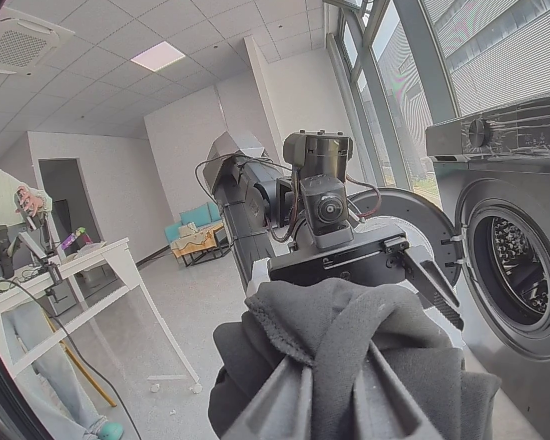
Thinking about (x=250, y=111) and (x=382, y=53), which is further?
(x=250, y=111)

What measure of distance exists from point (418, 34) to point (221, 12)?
253.9 centimetres

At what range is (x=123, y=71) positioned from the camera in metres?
3.333

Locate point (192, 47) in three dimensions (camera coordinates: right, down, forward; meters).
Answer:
(-1.302, -2.449, 3.324)

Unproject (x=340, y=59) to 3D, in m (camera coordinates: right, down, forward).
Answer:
(1.029, -2.757, 3.856)

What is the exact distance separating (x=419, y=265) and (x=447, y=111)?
1682 mm

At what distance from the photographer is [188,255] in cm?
437.1

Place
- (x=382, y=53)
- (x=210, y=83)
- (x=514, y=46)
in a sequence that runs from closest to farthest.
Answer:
1. (x=514, y=46)
2. (x=382, y=53)
3. (x=210, y=83)

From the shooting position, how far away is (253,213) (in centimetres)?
34.2

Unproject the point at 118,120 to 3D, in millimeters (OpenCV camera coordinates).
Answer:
(-3385, -2005, 5003)

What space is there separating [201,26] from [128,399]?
382.6 centimetres

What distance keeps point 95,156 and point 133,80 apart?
2187 mm

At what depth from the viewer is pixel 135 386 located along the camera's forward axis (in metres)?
1.386

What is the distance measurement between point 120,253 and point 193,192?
448.7 centimetres

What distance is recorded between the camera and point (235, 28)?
10.216ft

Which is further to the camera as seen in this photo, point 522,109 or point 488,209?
point 488,209

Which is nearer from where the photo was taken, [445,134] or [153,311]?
[445,134]

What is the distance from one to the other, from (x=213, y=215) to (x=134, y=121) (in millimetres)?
2853

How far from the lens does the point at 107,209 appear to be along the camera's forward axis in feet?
16.728

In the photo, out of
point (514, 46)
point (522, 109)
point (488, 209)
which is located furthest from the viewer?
point (514, 46)

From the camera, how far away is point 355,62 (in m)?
3.284

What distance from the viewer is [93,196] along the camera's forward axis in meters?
4.844

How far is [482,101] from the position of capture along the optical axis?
102.1 centimetres
